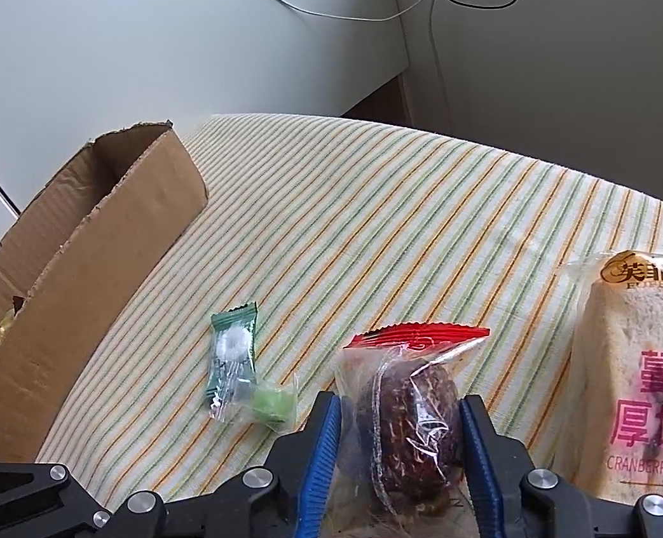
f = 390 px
[request] Can you tell me which is farther away, pixel 618,24 or pixel 427,204?
[reply] pixel 618,24
[request] what is distance of pixel 576,277 to the camera
In metres, please.
[reply] 0.137 meters
[request] How far is pixel 358,340 from me, looking through this camera? In metres, please.
[reply] 0.128 meters
[request] how far pixel 427,204 from pixel 139,387
In metres, please.
[reply] 0.170 meters
[request] Please verify whether the lens is less than 0.3 meters from pixel 557,408. Yes or no?
[reply] yes
